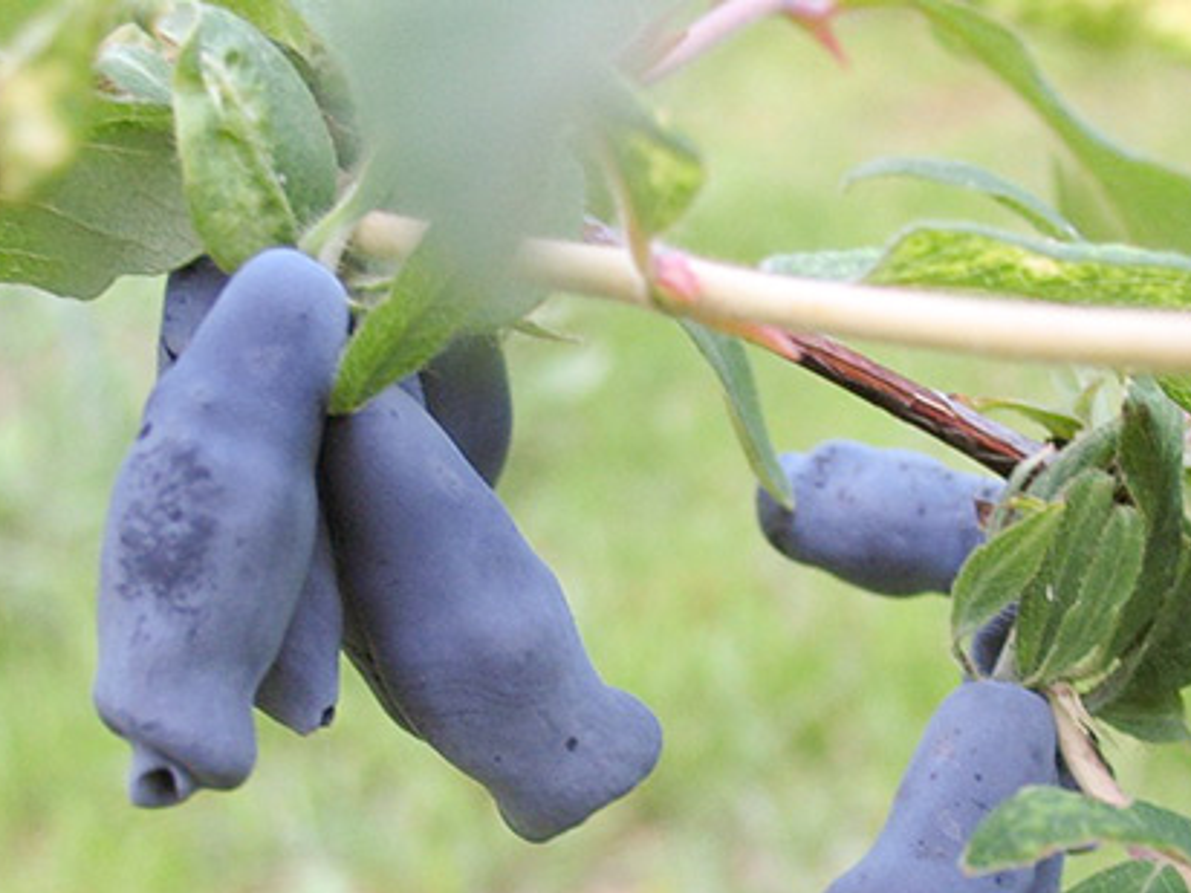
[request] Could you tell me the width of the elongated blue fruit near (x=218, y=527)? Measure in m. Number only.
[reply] 0.01
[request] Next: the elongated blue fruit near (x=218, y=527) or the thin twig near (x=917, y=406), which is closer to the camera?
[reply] elongated blue fruit
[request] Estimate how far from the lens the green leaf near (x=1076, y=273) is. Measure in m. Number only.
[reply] 0.14
